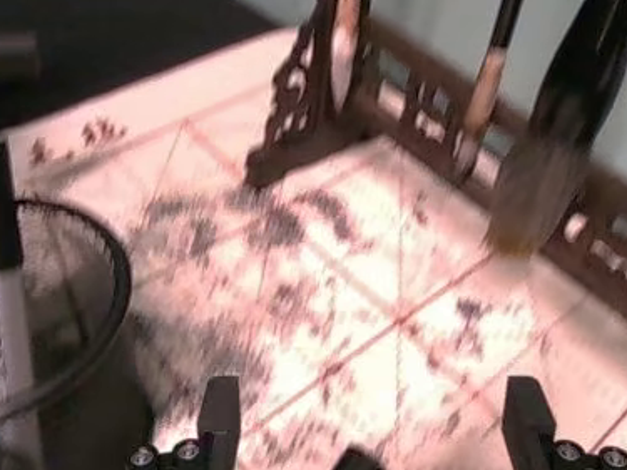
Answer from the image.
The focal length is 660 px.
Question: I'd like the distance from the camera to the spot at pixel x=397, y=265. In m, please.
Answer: It's 0.354 meters away.

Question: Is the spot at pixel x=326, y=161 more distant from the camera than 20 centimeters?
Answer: Yes

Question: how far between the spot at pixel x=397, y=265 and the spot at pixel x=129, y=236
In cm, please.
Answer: 14.4 centimeters

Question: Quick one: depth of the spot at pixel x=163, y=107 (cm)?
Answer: Around 43.5 centimeters.

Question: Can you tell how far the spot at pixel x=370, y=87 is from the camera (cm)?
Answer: Estimated at 35.8 centimeters.

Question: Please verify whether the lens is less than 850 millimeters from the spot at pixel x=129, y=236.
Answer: Yes

